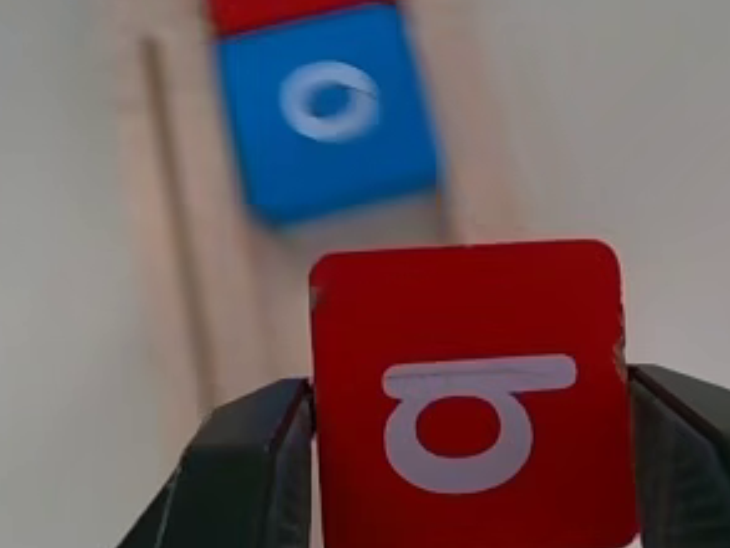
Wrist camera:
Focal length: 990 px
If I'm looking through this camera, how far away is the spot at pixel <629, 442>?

9.8 centimeters, roughly.

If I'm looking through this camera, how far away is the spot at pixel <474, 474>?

9.8 centimeters, roughly.

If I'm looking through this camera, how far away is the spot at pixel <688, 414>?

8.2 centimeters, roughly.

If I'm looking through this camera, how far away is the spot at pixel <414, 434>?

9.9 centimeters, roughly.

